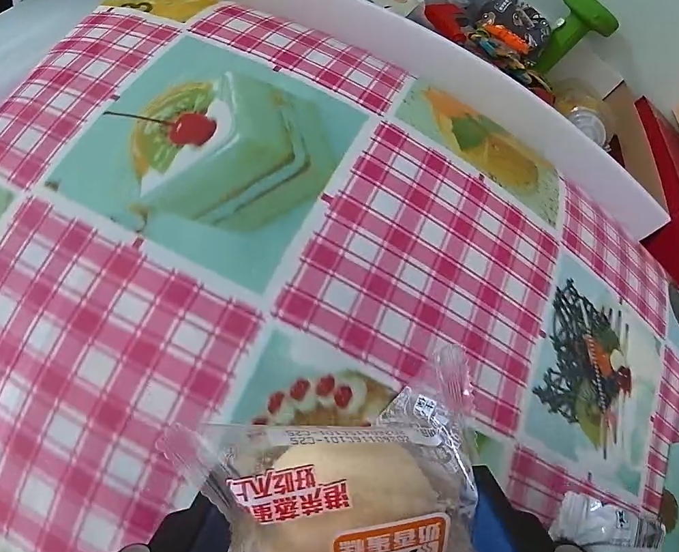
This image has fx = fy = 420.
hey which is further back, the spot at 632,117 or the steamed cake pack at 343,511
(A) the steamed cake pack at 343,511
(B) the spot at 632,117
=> B
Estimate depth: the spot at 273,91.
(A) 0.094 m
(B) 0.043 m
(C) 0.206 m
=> C
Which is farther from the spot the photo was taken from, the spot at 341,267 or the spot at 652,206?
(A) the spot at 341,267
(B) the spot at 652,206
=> B
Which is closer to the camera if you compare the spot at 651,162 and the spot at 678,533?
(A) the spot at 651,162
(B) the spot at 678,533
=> B
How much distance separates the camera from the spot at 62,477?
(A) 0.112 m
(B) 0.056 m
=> A
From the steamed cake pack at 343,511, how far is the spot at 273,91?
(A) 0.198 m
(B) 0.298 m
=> A
